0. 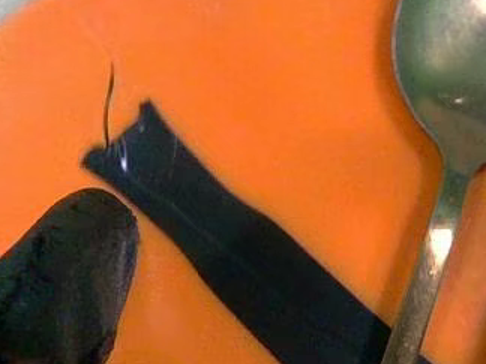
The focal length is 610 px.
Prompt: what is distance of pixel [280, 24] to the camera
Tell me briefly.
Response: Depth: 12.1 centimeters.

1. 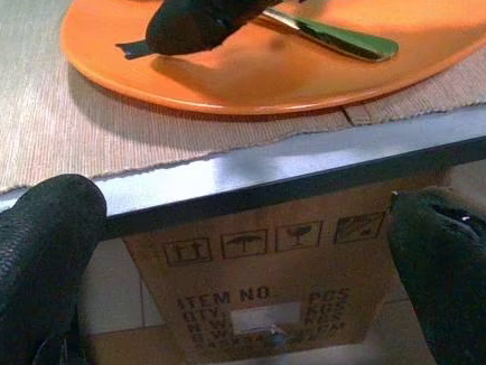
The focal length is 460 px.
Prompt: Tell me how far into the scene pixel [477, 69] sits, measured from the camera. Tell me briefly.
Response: 21.0 centimeters, roughly.

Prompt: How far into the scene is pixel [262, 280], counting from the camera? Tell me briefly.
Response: Estimated at 56.0 centimeters.

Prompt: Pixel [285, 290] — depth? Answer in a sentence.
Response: I'd say 60.0 centimeters.

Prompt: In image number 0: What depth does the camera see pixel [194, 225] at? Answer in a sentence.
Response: I'd say 11.1 centimeters.

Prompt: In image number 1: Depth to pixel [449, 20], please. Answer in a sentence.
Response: It's about 22.2 centimeters away.

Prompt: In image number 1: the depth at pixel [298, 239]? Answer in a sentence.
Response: It's roughly 48.3 centimeters from the lens.

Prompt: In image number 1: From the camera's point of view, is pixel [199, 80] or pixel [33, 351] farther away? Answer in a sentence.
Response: Pixel [199, 80] sits farther back.

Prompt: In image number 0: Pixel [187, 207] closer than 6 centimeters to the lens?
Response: No

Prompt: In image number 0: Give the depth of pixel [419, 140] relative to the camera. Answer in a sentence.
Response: The depth is 10.6 centimeters.

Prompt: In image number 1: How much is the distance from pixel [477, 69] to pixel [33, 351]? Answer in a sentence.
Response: They're about 21.1 centimeters apart.

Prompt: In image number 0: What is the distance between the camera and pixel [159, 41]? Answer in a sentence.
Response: The camera is 12.3 centimeters from pixel [159, 41].

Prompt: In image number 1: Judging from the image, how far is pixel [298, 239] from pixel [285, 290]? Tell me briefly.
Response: Around 14.2 centimeters, point to point.

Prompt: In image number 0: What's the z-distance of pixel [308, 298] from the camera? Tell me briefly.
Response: Around 10.6 centimeters.

